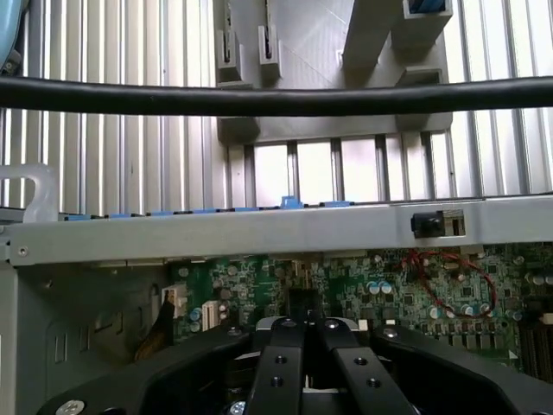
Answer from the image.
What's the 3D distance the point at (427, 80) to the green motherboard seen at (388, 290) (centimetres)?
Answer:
Estimated: 16.9 centimetres.
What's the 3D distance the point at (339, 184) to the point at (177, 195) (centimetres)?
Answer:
Estimated: 14.6 centimetres.
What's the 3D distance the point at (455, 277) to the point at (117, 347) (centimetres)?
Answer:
Estimated: 25.2 centimetres.
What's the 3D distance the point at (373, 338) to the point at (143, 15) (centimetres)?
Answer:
Estimated: 35.7 centimetres.
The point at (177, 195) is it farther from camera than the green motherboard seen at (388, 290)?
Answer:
yes
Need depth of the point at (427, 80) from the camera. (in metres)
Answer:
Roughly 0.271 metres from the viewpoint.
